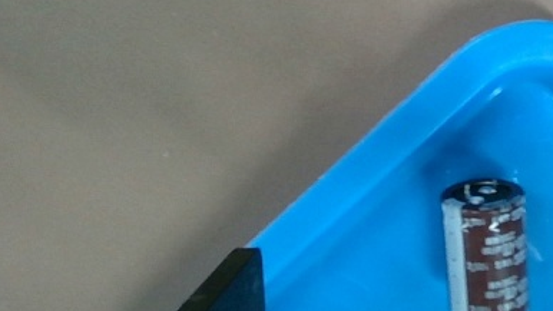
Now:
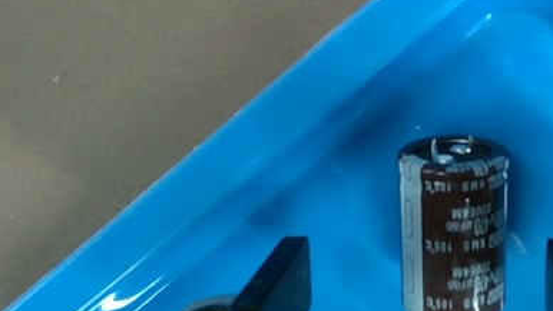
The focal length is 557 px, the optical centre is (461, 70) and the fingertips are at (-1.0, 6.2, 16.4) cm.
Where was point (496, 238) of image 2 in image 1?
[520, 257]
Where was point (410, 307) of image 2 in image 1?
out of view
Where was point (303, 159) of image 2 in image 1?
[369, 204]
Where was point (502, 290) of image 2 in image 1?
[526, 296]
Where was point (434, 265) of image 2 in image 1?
[474, 280]
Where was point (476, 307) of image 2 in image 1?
out of view
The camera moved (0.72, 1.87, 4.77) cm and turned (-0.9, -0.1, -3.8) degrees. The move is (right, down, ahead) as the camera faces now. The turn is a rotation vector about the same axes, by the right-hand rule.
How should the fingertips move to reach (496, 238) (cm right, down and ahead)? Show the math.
In image 1: (520, 257)
Lens distortion: small, but there's too little parallax to triangulate reliably
Depth by eye ≈ 14.6 cm
Right of the camera = (x − centre x) × depth / focal length = (496 − 461) × 14.6 / 557 = 0.9 cm
Down from the camera = (y − centre y) × depth / focal length = (238 − 70) × 14.6 / 557 = 4.4 cm
From the fingertips = (right, down, depth) − fingertips = (0.9, 4.4, 14.6) − (-1.0, 6.2, 16.4) = (1.9, -1.8, -1.8) cm
Would closing now pinch that exact spot? no
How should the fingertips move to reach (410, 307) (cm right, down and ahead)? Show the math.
In image 1: out of view, so can't triangulate
Depth by eye ≈ 14.9 cm
Right of the camera = (x − centre x) × depth / focal length = (410 − 461) × 14.9 / 557 = -1.4 cm
Down from the camera = (y − centre y) × depth / focal length = (307 − 70) × 14.9 / 557 = 6.3 cm
From the fingertips = (right, down, depth) − fingertips = (-1.4, 6.3, 14.9) − (-1.0, 6.2, 16.4) = (-0.4, 0.1, -1.5) cm
Would closing now pinch that exact spot? yes
